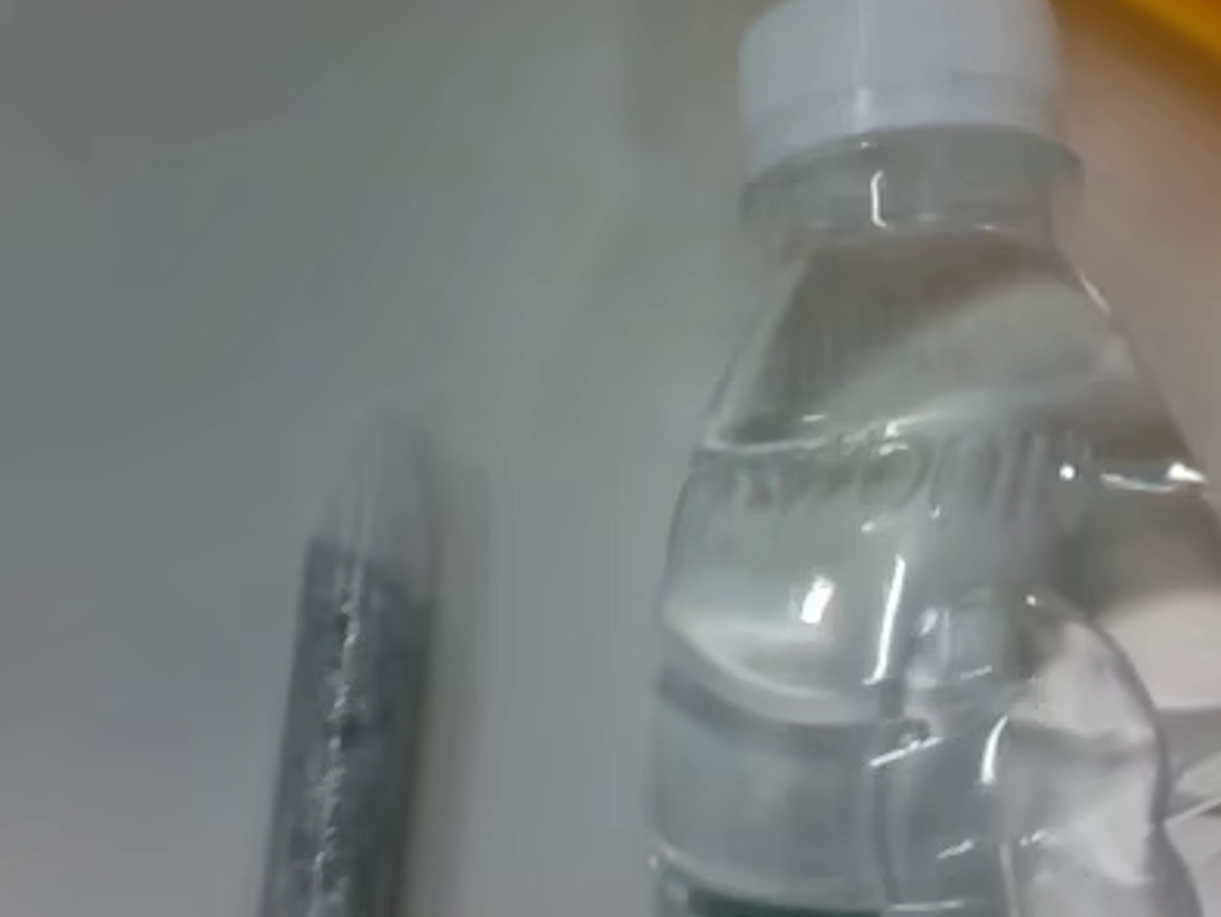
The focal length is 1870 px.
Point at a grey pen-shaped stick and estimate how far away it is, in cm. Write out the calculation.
Pixel: (342, 766)
Opposite edges: (282, 739), (421, 756)
Size in the image = sqrt((421 - 282)^2 + (756 - 739)^2) = 140 px
Physical size: about 1.6 cm
Depth = focal length * physical size / size in the image = 1870 * 1.6 / 140 = 21.4 cm
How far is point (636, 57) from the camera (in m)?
0.229
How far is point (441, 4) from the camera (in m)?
0.234
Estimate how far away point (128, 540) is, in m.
0.223
